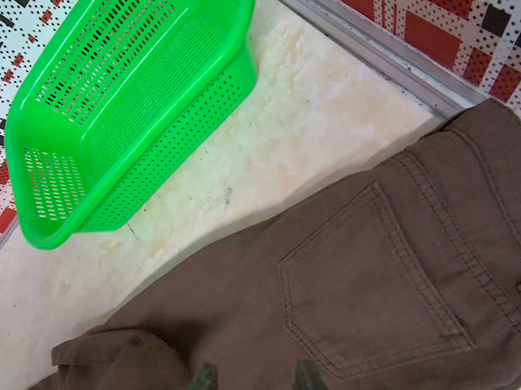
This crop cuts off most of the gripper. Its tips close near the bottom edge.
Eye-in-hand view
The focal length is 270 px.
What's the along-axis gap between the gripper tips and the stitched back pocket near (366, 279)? 5.3in
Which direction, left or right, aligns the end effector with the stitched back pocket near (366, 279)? Right
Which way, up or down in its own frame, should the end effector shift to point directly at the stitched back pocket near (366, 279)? Down
